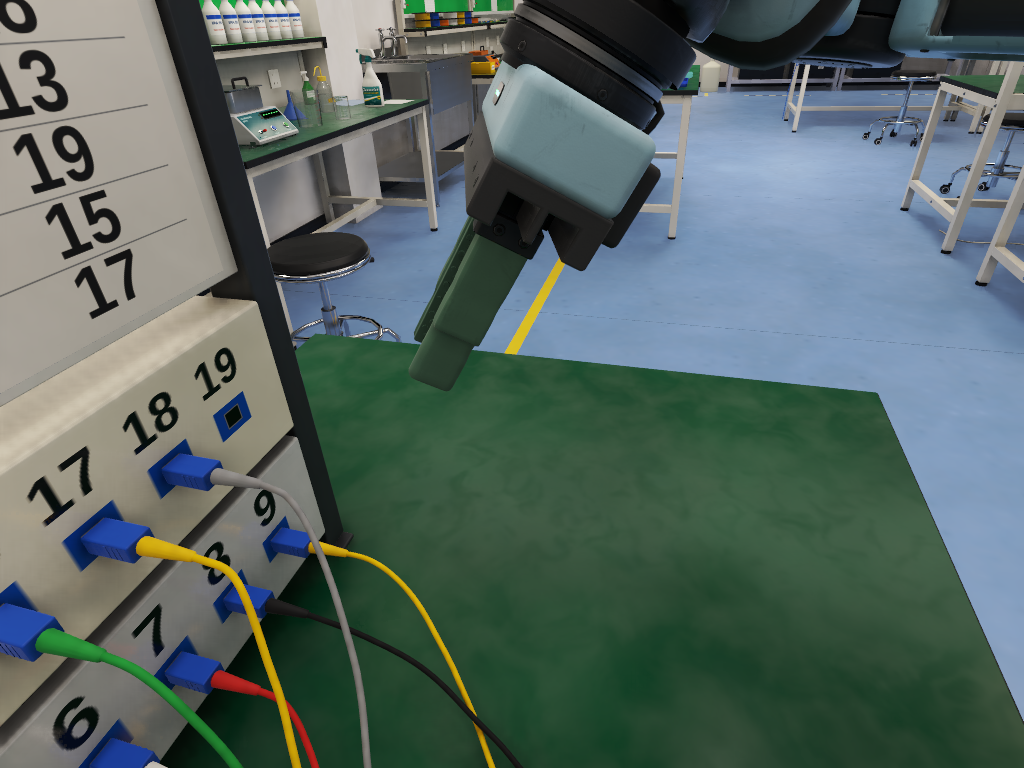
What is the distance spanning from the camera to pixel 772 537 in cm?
44.1

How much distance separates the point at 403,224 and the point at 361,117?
3.511ft

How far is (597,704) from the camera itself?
1.115 feet

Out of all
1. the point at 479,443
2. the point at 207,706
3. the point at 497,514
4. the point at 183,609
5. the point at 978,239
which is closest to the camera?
the point at 183,609

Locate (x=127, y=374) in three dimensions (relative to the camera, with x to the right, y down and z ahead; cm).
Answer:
(-17.3, -0.4, 26.1)

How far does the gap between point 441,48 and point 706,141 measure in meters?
2.68

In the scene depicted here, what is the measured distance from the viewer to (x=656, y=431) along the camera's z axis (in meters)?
0.56

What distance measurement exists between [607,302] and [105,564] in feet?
8.36

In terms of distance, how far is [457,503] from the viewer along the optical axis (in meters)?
0.48

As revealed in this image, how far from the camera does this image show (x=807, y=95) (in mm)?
8236

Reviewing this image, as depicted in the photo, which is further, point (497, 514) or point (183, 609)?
point (497, 514)

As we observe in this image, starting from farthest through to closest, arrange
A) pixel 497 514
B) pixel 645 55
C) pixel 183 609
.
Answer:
pixel 497 514
pixel 183 609
pixel 645 55

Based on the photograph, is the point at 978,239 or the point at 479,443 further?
the point at 978,239

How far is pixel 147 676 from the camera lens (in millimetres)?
195

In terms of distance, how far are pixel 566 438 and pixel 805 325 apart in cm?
222.5

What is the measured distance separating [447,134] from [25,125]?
5.93 meters

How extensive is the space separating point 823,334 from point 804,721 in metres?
2.33

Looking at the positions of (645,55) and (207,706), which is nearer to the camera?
(645,55)

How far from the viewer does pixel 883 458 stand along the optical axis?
0.51 m

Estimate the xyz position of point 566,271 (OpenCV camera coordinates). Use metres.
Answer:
(0.283, -0.585, 3.020)

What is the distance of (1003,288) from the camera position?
8.696 ft

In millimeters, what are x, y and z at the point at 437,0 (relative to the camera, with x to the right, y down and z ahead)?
(-639, -3291, 4987)

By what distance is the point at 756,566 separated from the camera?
41.9 centimetres
